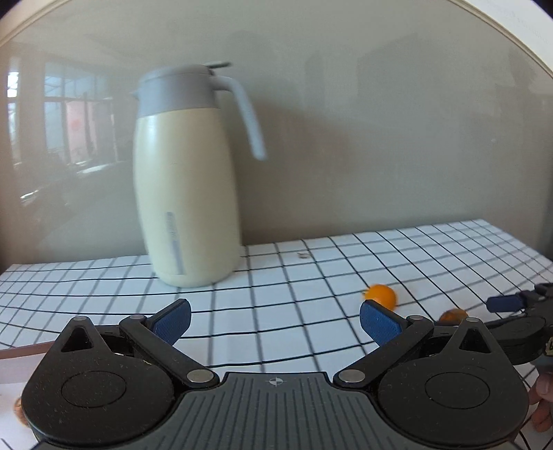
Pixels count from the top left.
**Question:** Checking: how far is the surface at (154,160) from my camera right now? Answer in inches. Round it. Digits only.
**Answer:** 10

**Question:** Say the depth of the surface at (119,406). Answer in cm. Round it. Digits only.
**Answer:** 4

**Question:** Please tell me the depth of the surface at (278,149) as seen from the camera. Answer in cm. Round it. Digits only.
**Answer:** 40

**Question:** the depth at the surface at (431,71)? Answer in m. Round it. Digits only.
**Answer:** 0.37

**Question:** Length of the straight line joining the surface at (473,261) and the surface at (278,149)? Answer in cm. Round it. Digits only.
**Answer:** 38

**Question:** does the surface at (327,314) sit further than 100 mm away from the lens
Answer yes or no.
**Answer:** yes

